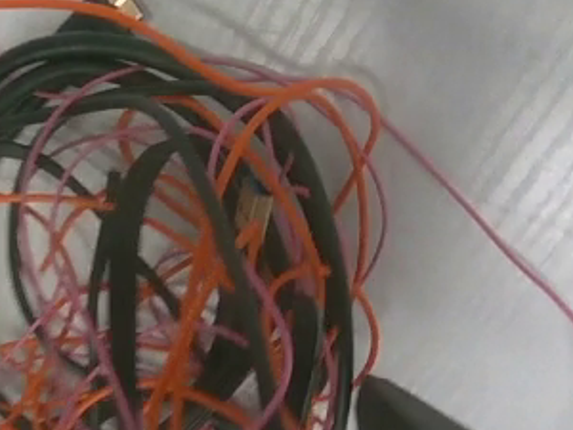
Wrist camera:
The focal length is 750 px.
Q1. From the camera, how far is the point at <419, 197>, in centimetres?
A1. 20 centimetres

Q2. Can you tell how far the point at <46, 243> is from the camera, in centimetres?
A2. 21 centimetres

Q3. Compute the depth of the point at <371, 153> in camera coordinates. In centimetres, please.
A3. 20 centimetres

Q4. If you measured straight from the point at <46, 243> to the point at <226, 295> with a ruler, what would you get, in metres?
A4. 0.06 metres

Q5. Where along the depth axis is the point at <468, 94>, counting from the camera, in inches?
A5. 8 inches

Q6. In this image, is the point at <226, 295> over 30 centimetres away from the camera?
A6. no

